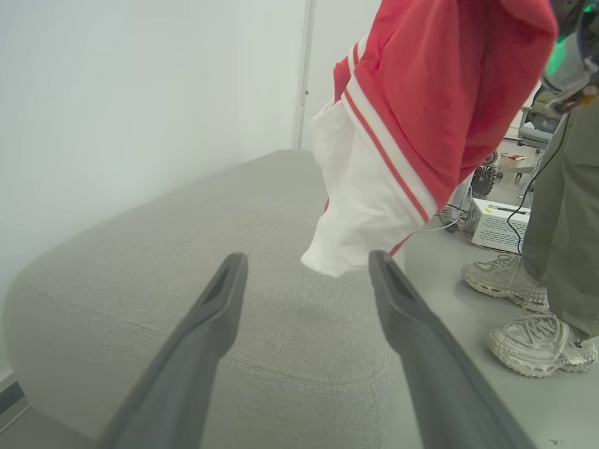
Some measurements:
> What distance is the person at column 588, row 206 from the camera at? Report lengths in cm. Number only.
57.2
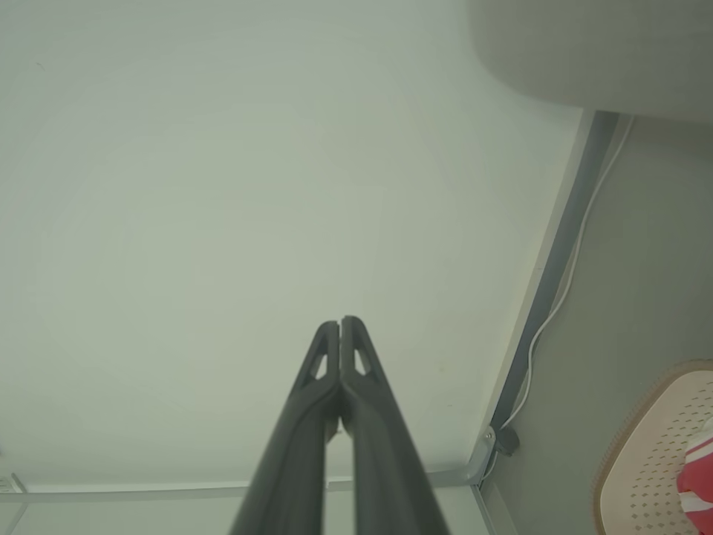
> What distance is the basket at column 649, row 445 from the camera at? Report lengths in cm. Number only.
42.6
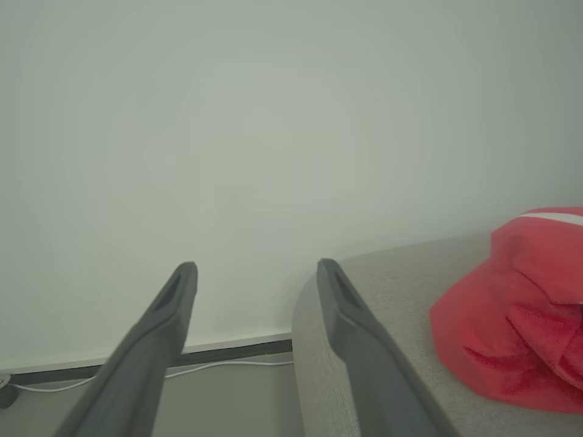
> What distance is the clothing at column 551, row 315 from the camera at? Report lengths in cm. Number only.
19.6
